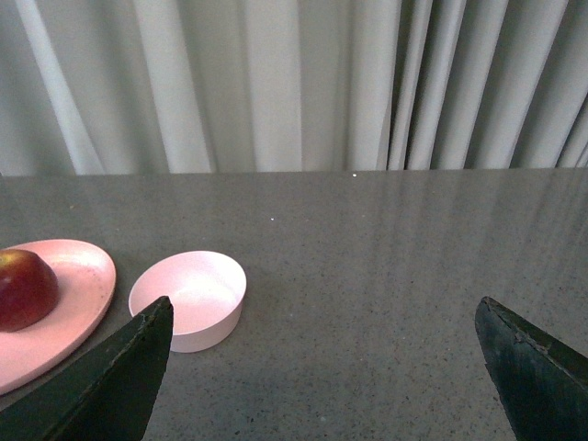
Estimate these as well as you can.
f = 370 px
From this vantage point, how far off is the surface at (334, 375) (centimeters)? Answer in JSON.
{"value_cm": 34.5}
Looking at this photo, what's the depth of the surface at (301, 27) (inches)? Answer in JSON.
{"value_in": 23.1}
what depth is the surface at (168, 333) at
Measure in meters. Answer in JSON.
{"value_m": 0.097}
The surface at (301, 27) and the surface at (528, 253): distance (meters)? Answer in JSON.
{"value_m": 0.484}
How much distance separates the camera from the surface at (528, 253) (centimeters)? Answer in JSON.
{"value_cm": 50.3}
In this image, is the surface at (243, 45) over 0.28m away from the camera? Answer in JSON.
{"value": true}
